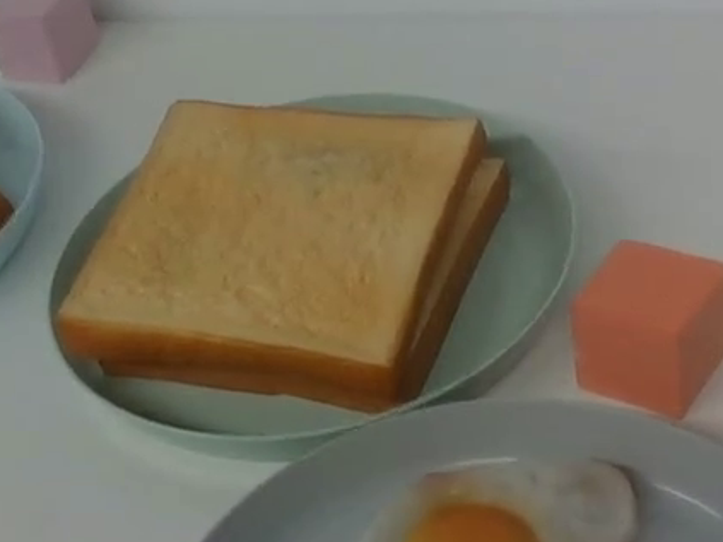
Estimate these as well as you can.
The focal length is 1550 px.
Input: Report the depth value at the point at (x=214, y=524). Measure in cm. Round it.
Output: 48
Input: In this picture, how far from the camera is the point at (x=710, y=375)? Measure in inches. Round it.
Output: 20
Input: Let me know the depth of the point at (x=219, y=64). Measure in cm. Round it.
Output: 70
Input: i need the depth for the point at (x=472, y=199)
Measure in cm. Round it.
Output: 55
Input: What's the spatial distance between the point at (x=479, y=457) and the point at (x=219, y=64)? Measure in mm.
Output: 285
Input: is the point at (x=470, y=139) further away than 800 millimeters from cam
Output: no
